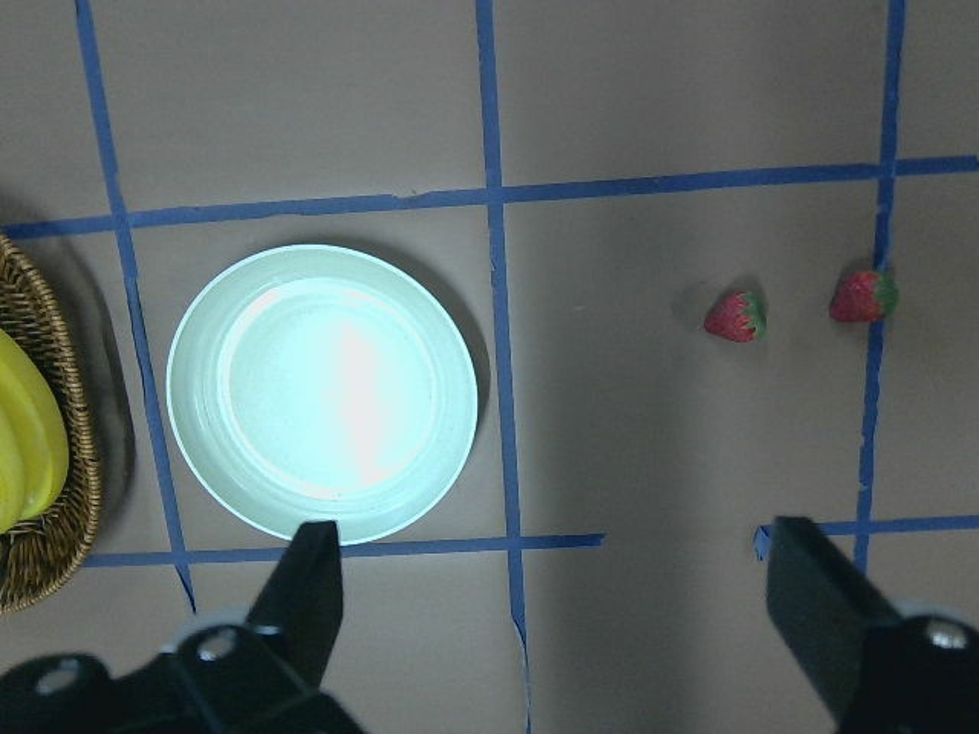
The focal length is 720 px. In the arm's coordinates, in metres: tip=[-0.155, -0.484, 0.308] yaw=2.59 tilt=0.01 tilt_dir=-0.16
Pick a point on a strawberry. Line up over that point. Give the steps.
Strawberry: at (736, 320)
Going straight down, the gripper lands at: (535, 324)
Offset right in the picture ≈ 0.120 m
Offset up in the picture ≈ 0.006 m
Picture right, in the arm's axes = (cos(yaw), sin(yaw)) = (cos(2.59), sin(2.59)) = (-0.852, 0.524)
Picture up, in the arm's axes = (-sin(yaw), cos(yaw)) = (-0.524, -0.852)
Move = offset right × picture right + offset up × picture up = 0.120 × (-0.852, 0.524) + 0.006 × (-0.524, -0.852) = (-0.105, 0.058) m
New position = tip + move = (-0.155, -0.484) + (-0.105, 0.058) = (-0.260, -0.426) m
Distance to move = √((-0.105)² + 0.058²) = 0.120 m
Already lined up (within 0.02 m)? 0.120 ≥ 0.02, so no
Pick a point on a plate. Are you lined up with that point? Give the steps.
Plate: at (321, 381)
Going straight down, the gripper lands at: (535, 324)
Offset right in the picture ≈ -0.138 m
Offset up in the picture ≈ -0.035 m
Picture right, in the arm's axes = (cos(yaw), sin(yaw)) = (cos(2.59), sin(2.59)) = (-0.852, 0.524)
Picture up, in the arm's axes = (-sin(yaw), cos(yaw)) = (-0.524, -0.852)
Move = offset right × picture right + offset up × picture up = -0.138 × (-0.852, 0.524) + (-0.035) × (-0.524, -0.852) = (0.136, -0.042) m
New position = tip + move = (-0.155, -0.484) + (0.136, -0.042) = (-0.019, -0.526) m
Distance to move = √(0.136² + (-0.042)²) = 0.142 m
Lined up (within 0.02 m)? 0.142 ≥ 0.02, so no
